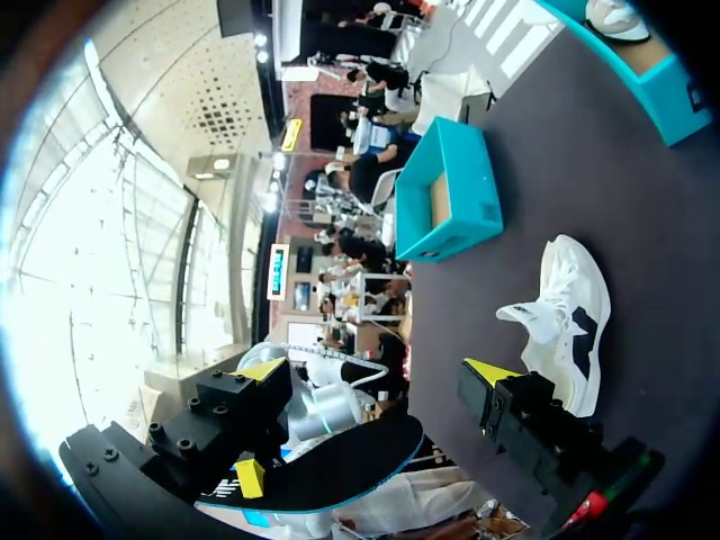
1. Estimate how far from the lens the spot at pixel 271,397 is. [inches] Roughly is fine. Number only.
3
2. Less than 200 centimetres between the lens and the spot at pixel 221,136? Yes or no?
No
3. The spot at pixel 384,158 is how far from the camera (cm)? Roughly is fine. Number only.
178
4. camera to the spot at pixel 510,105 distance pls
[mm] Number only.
380
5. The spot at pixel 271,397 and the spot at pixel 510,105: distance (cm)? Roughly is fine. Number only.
65
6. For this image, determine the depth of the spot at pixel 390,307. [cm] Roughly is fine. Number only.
287
